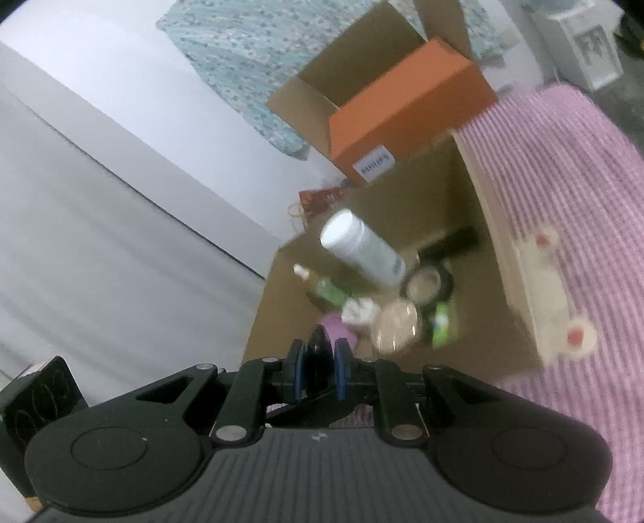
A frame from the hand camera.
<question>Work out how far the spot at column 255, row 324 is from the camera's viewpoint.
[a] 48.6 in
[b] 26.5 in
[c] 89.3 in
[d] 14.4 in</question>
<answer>[d] 14.4 in</answer>
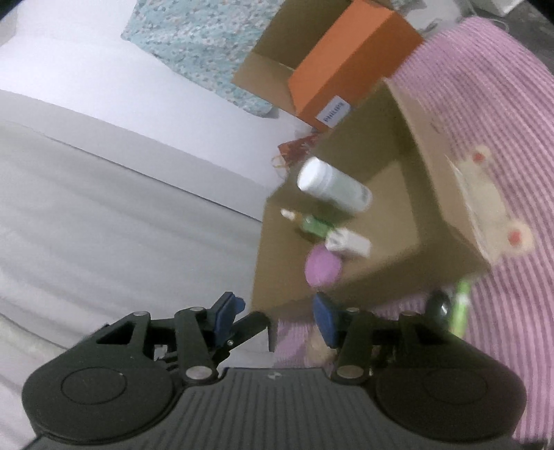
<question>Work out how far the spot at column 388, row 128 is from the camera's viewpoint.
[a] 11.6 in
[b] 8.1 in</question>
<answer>[a] 11.6 in</answer>
